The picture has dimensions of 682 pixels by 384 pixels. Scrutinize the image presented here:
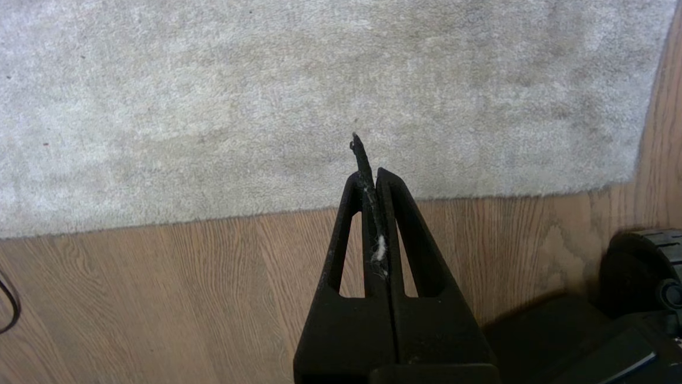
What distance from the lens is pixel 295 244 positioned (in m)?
0.530

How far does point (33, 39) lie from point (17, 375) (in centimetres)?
60.8

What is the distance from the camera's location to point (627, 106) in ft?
1.368

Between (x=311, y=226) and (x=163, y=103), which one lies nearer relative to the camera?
(x=163, y=103)

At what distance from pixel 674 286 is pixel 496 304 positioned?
0.213 metres

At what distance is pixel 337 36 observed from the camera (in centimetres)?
41.3

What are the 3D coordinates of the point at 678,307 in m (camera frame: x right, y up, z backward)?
(0.350, -0.120, -0.388)

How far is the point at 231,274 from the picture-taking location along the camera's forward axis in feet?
1.829

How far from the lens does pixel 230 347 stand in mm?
615

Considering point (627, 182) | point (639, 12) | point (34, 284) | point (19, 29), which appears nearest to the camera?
point (639, 12)

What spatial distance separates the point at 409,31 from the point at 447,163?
0.157 metres

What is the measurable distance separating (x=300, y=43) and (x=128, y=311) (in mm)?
492

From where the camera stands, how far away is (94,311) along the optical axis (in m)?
0.602

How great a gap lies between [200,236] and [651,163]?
593 mm

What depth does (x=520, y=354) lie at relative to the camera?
17.86 inches

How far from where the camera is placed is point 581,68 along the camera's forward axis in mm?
404

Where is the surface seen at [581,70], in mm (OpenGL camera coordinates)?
(257, 129, -405)

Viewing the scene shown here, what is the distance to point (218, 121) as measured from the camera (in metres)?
0.458

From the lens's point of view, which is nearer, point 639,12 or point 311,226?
point 639,12

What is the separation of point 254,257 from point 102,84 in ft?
0.945

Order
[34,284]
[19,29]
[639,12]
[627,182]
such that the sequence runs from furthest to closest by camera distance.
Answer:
1. [34,284]
2. [627,182]
3. [19,29]
4. [639,12]

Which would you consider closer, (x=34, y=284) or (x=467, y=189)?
(x=467, y=189)

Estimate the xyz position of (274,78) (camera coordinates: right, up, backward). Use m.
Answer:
(-0.076, 0.129, -0.434)
